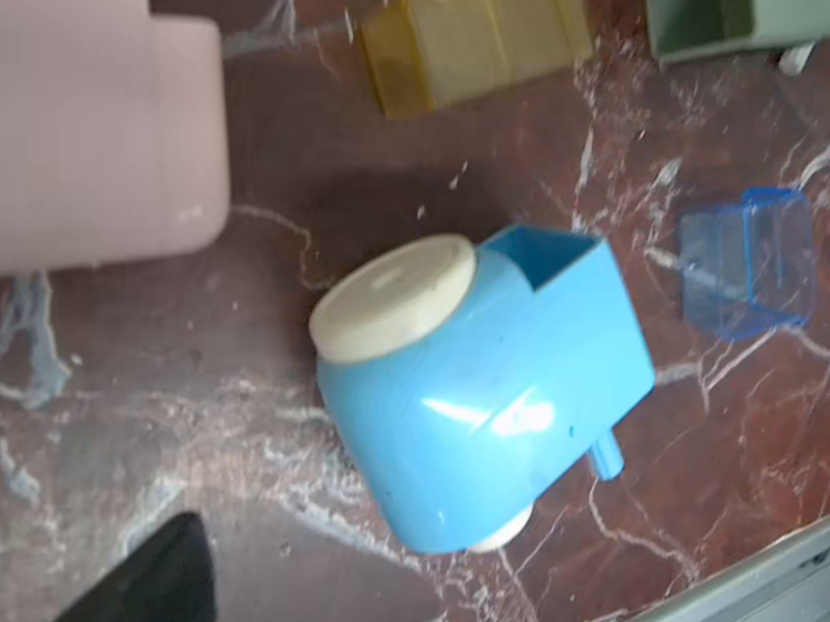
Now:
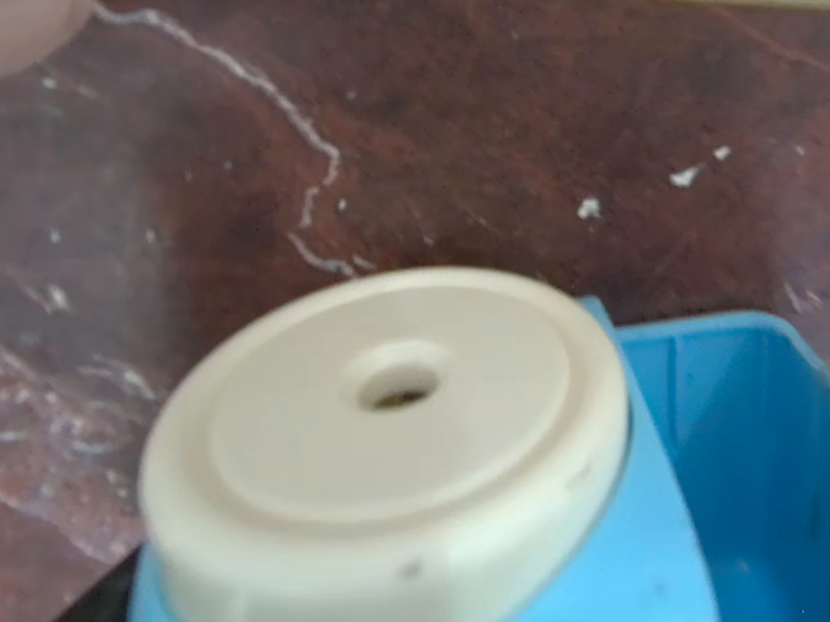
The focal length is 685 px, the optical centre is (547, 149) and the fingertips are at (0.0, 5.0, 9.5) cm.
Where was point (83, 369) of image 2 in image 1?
[217, 389]
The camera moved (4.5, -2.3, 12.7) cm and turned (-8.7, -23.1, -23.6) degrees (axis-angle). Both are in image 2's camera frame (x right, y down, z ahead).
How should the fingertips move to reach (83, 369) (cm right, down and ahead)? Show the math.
Match in image 1: (217, 389)
Lens distortion: small
Corrected for the turn = (217, 389) rotated by (8.7, 23.1, 23.6) degrees = (476, 181)
Shift in x = 476 − 83 = 393 px
Pixels from centre = 476 − 547 = -71 px
Depth = (focal length × move right − pixels from centre × move ahead) ÷ shift = (685 × 4.5 − (-71) × 12.7) ÷ 393 = (3082.5 − (-901.7)) ÷ 393 = 3984.2 ÷ 393 = 10.1 cm
Right of the camera ≈ -6.8 cm
Down from the camera ≈ 3.0 cm
From the fingertips = (right, down, depth) − fingertips = (-6.8, 3.0, 10.1) − (0.0, 5.0, 9.5) = (-6.8, -2.0, 0.6) cm
Between the fingers? no
